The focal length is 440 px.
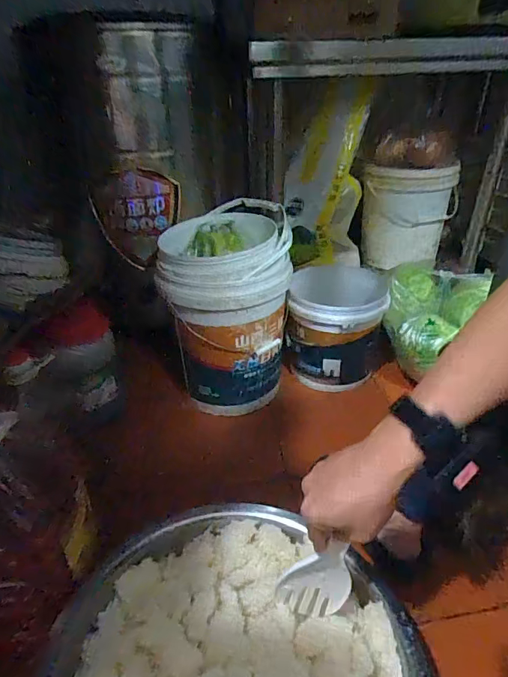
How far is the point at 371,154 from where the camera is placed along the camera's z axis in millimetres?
1325

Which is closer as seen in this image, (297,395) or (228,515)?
(228,515)

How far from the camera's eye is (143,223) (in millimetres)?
1089

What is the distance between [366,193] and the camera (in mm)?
1300

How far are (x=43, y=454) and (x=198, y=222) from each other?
62.8 cm

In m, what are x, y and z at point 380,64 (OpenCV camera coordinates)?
(0.303, -0.658, 1.048)

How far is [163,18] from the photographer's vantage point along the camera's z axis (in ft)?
2.929

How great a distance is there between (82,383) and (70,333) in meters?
0.119

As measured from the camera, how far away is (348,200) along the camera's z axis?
4.183 feet

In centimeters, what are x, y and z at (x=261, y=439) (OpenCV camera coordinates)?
(1.8, 26.2, 112.7)

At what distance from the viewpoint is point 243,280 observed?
2.944 ft

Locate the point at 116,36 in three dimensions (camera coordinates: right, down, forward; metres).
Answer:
(-0.274, -0.602, 0.869)

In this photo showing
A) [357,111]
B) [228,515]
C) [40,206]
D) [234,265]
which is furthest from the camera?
[357,111]

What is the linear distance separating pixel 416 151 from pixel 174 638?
54.71 inches

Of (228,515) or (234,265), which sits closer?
(228,515)

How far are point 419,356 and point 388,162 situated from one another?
68.0cm

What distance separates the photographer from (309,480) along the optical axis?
0.447 meters

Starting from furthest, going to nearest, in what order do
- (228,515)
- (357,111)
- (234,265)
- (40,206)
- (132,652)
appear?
(357,111)
(40,206)
(234,265)
(228,515)
(132,652)

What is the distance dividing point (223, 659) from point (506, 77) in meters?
1.456

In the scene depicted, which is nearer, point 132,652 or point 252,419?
point 132,652

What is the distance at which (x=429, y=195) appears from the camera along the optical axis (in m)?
1.318

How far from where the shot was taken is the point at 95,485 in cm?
94.8

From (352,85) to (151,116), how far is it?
0.500 m
